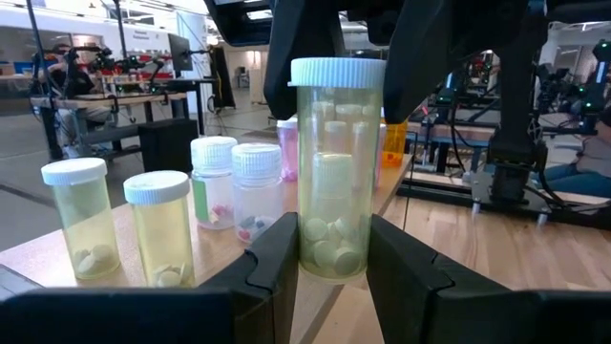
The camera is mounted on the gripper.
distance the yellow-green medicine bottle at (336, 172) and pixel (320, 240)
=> 21 mm
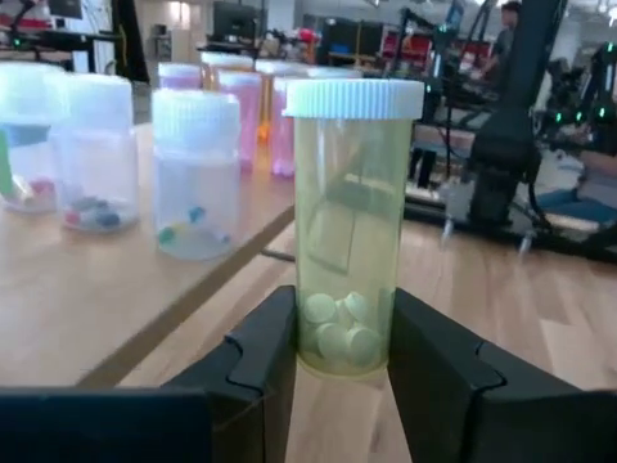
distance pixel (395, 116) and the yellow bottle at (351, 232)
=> 24 mm
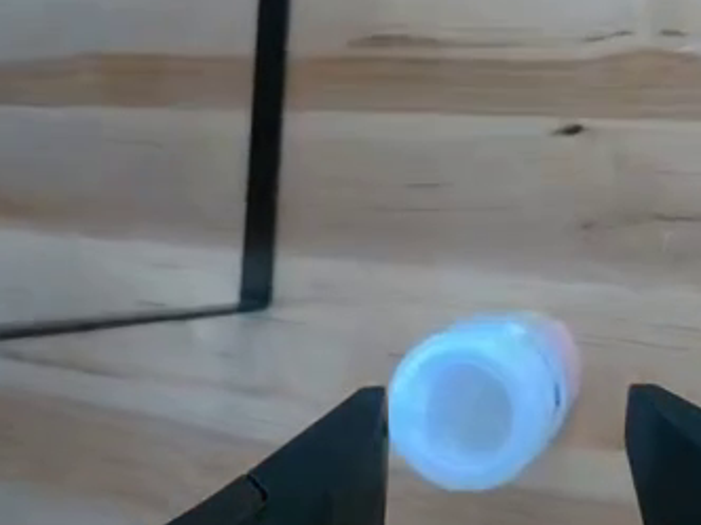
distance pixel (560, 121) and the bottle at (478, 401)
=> 90 mm
